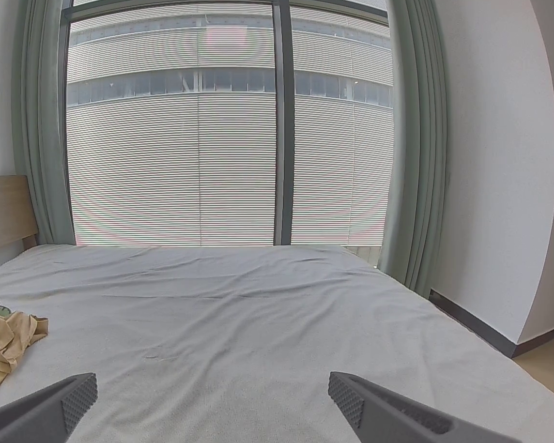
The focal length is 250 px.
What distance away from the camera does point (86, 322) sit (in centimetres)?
52.5

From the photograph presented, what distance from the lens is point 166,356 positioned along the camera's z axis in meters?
0.466

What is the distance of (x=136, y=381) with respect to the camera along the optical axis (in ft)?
1.240

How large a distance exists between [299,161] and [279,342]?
3.835 feet

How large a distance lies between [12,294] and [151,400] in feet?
2.473

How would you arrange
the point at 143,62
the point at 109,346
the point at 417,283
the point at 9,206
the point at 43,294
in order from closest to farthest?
the point at 109,346 → the point at 43,294 → the point at 9,206 → the point at 143,62 → the point at 417,283

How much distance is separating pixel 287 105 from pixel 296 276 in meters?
0.997

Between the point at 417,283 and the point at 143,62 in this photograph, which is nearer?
the point at 143,62

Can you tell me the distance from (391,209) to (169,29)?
1.831 m

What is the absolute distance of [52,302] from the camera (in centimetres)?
57.5

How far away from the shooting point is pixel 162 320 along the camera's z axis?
0.606 m

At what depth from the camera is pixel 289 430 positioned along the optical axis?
327 mm

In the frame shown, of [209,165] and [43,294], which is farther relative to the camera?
[209,165]

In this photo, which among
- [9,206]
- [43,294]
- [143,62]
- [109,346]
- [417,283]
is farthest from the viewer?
[417,283]

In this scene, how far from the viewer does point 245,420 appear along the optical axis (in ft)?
1.106

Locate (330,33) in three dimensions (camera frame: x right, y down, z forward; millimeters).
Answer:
(412, -1242, 1514)

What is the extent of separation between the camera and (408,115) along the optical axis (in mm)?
1525

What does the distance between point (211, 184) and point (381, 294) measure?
1128 millimetres

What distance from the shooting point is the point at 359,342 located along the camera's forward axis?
1.947 ft

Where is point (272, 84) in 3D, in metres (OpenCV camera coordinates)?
(0.004, -0.885, 1.553)

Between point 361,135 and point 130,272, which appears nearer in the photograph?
point 130,272

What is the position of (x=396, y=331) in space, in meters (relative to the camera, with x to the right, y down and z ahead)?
(0.347, 0.292, 0.655)

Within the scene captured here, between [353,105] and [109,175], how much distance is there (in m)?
1.618
